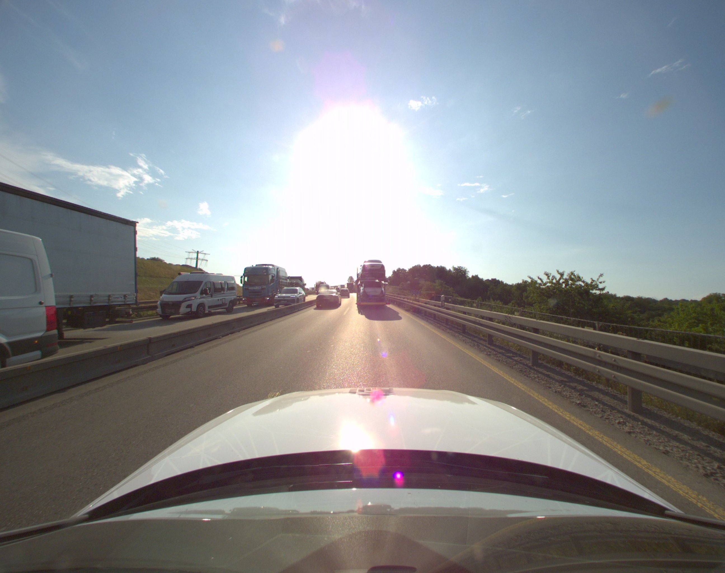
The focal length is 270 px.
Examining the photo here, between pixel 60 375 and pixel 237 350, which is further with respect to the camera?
pixel 237 350

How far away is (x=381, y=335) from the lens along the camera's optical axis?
8.77 meters

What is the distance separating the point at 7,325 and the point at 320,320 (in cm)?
948

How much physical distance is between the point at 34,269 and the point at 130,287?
5331 millimetres

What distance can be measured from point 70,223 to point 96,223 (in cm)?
78

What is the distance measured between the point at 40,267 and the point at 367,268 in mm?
16045

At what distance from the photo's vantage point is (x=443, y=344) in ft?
23.8

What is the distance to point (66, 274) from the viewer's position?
16.9 ft

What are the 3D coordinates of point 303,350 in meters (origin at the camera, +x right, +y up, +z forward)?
(-1.60, -1.62, 6.73)

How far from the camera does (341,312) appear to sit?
17.5 metres

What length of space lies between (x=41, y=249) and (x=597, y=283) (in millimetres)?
25674

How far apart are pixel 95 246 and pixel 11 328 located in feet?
16.7

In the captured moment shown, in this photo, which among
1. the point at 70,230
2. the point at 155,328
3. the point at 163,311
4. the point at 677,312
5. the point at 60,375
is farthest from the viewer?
the point at 677,312

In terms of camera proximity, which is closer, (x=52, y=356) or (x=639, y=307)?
(x=52, y=356)

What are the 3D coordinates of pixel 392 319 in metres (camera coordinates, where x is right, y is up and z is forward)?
(1.25, -1.67, 13.35)

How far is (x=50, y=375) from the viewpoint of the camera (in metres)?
4.06

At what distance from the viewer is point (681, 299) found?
19379mm

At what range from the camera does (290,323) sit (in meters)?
12.1

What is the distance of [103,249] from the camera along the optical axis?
8515mm

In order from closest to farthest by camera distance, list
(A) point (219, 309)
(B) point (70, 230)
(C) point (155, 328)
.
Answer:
(B) point (70, 230)
(C) point (155, 328)
(A) point (219, 309)

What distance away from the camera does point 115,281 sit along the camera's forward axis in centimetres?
887

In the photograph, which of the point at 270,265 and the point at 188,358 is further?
the point at 270,265

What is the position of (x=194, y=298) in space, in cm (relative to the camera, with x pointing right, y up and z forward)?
(-915, -71, 1437)
